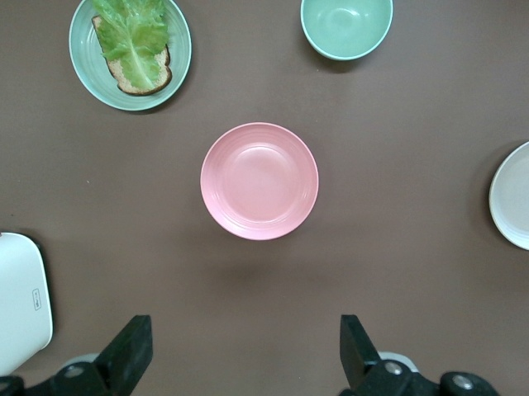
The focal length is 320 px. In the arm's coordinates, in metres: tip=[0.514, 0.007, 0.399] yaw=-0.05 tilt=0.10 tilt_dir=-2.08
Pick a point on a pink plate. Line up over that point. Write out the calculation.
Pink plate: at (259, 171)
Going straight down, the gripper lands at: (271, 195)
Offset right in the picture: about -0.020 m
Offset up in the picture: about 0.043 m
Picture right, in the arm's axes = (cos(yaw), sin(yaw)) = (cos(-0.05), sin(-0.05)) = (0.999, -0.050)
Picture up, in the arm's axes = (-sin(yaw), cos(yaw)) = (0.050, 0.999)
Move = offset right * picture right + offset up * picture up = -0.020 * (0.999, -0.050) + 0.043 * (0.050, 0.999) = (-0.018, 0.044) m
Goal = tip + move = (0.514, 0.007) + (-0.018, 0.044) = (0.496, 0.051) m
Length of the move = sqrt((-0.018)^2 + 0.044^2) = 0.048 m
Lined up already (within 0.02 m)? 0.048 >= 0.02, so no
